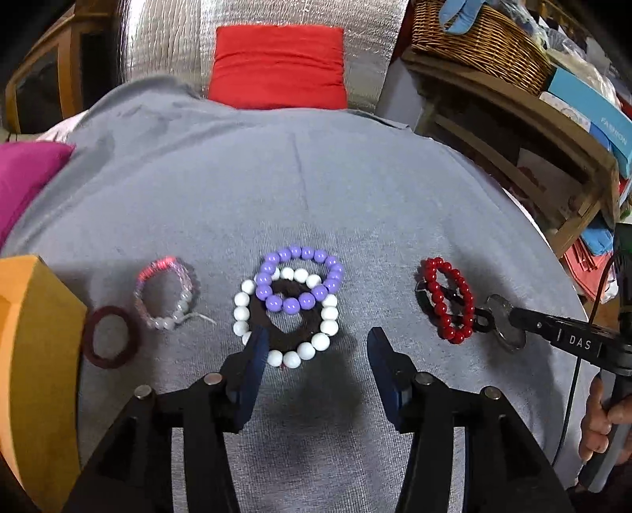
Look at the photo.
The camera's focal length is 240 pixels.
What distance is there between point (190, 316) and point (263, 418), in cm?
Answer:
7.7 centimetres.
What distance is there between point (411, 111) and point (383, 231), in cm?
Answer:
98.2 centimetres.
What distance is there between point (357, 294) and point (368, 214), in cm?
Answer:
9.5 centimetres.
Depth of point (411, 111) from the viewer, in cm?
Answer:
83.6 centimetres.
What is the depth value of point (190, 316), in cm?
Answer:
13.7 centimetres.
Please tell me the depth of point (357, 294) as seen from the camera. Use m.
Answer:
0.163 metres.
